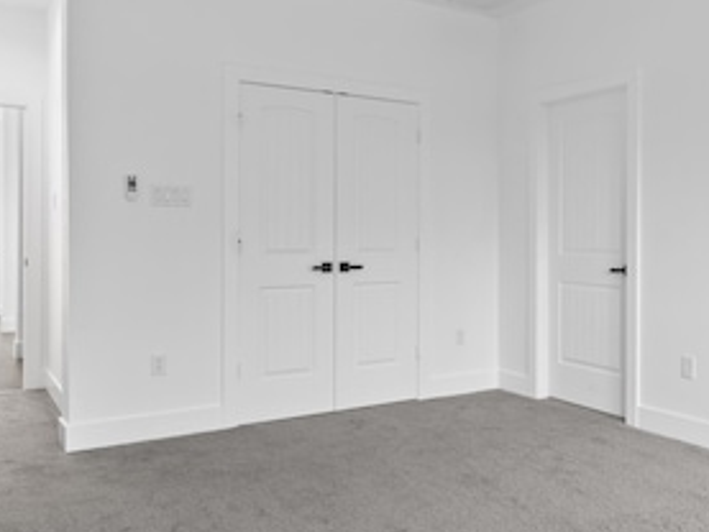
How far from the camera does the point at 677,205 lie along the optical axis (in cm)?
419

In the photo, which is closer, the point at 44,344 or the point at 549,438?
the point at 549,438

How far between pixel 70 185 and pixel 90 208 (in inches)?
6.1

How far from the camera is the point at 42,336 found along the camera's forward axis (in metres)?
6.25

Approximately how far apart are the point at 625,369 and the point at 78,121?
3.39 m

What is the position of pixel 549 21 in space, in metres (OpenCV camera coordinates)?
(1.34, -1.67, 5.14)

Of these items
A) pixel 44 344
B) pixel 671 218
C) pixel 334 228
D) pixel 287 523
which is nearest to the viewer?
pixel 287 523

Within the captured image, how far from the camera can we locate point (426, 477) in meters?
3.74

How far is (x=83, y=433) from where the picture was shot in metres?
4.45

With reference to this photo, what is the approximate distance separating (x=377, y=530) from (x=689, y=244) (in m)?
2.33

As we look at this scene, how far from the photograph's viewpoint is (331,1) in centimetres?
506

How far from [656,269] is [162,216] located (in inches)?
112

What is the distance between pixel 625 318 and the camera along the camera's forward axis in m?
4.61

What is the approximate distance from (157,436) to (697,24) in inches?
148

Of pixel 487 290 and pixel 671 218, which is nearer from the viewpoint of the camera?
pixel 671 218

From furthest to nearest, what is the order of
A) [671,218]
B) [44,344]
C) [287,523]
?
[44,344] > [671,218] > [287,523]

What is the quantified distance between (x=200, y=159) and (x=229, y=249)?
0.55 meters

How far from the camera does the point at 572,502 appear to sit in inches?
130

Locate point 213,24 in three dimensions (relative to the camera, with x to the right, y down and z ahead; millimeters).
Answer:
(-796, -1426, 4725)

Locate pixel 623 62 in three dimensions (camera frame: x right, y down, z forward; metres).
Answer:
(1.64, -1.24, 4.53)

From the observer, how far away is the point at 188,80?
4668 millimetres

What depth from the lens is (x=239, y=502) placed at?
3501 millimetres

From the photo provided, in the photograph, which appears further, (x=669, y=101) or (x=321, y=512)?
(x=669, y=101)
